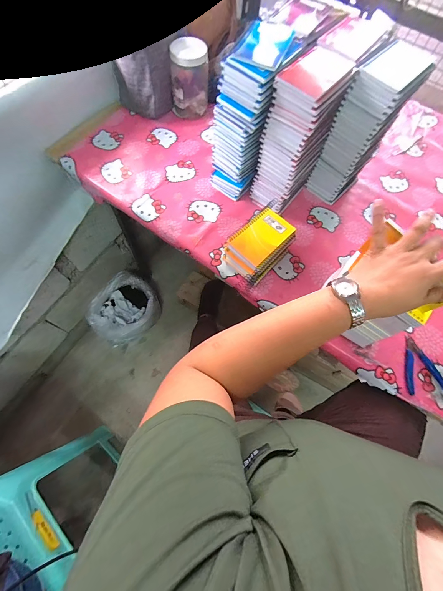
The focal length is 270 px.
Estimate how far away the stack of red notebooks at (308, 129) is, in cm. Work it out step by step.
Edge pixels: (326, 49), (260, 206)
Actual size ≈ 37.0 cm
Size in the image = √((326 - 260)² + (206 - 49)²) = 170 px
Depth = focal length · actual size / size in the image = 270 · 37.0 / 170 = 58.8 cm
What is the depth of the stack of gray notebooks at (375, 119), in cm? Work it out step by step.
Edge pixels: (413, 46), (310, 191)
Actual size ≈ 40.1 cm
Size in the image = √((413 - 310)² + (191 - 46)²) = 178 px
Depth = focal length · actual size / size in the image = 270 · 40.1 / 178 = 60.8 cm
